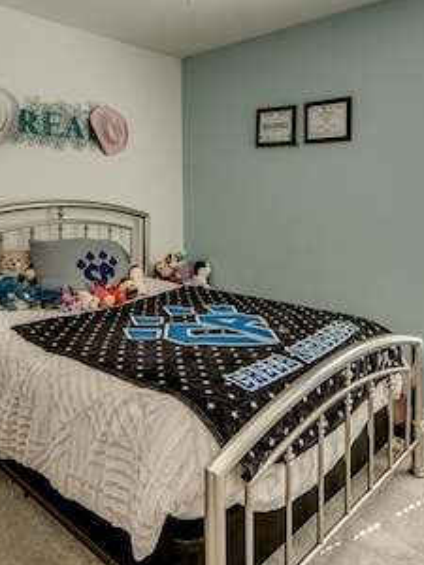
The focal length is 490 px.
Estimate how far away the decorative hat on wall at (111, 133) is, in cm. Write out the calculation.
Edge pixels: (107, 105), (107, 156)
Actual size ≈ 37.0 cm
Size in pixels = 156 − 105 = 51 px
Distance = focal length × actual size ÷ size in pixels = 490 × 37.0 ÷ 51 = 355.5 cm
